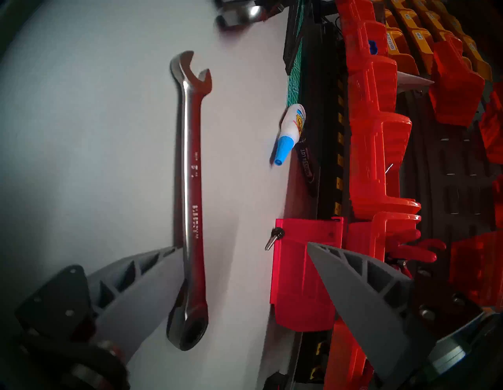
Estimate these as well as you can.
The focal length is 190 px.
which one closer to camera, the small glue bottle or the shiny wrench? The shiny wrench
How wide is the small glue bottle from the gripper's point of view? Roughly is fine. 27 millimetres
